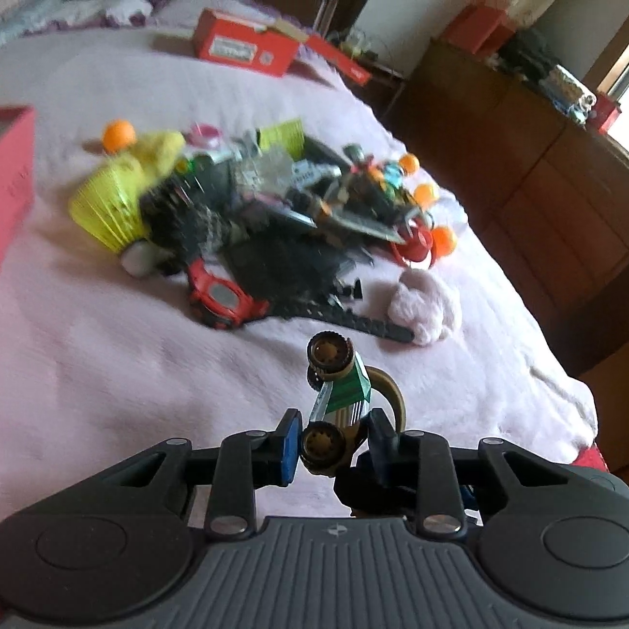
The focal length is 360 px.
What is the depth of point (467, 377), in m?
0.330
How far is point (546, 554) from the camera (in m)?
0.045
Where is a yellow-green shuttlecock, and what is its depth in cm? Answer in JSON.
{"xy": [107, 213], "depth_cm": 21.8}
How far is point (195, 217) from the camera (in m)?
0.251
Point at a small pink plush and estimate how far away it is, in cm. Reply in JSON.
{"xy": [426, 310], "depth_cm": 31.4}
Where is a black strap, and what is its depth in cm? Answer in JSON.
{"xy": [345, 318], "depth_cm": 29.0}
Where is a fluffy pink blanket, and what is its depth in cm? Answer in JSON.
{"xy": [87, 363], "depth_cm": 18.7}
